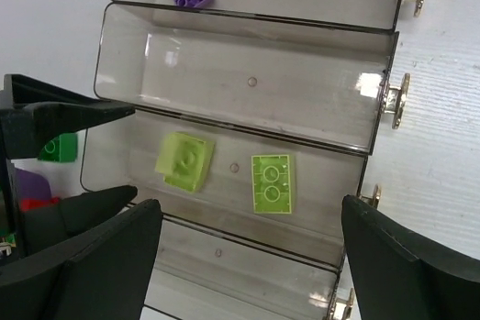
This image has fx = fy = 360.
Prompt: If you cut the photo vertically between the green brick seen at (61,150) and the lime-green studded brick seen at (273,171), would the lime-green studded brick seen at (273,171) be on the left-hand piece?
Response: no

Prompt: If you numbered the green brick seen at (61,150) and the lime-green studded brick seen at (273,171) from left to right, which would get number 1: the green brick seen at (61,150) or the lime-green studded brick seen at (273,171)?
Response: the green brick

